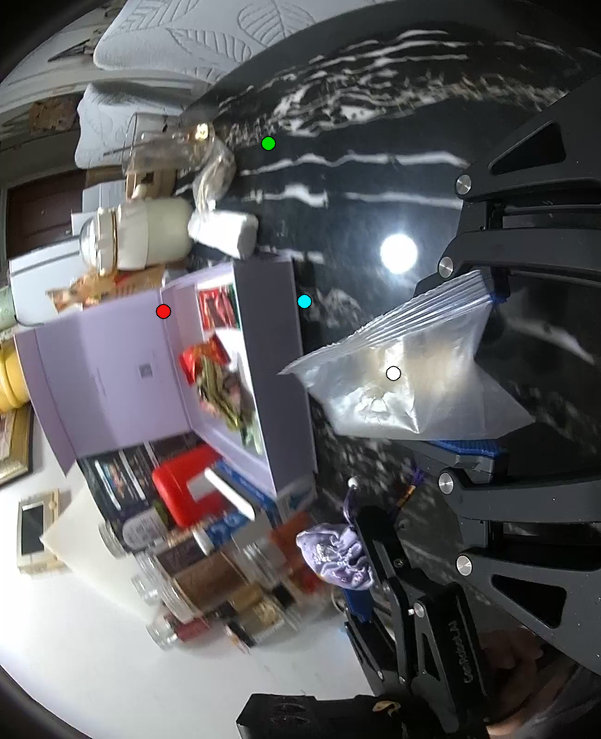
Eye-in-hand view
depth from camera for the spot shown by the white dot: Close to 9.3 cm.
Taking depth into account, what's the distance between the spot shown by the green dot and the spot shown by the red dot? About 26.4 cm, straight-line.
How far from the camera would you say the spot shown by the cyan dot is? The camera is 23.9 cm from the spot shown by the cyan dot.
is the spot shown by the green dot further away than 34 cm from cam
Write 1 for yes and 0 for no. 0
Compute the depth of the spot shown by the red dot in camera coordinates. The camera is 35.5 cm from the spot shown by the red dot.
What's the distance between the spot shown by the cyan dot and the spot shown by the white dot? Close to 16.3 cm.
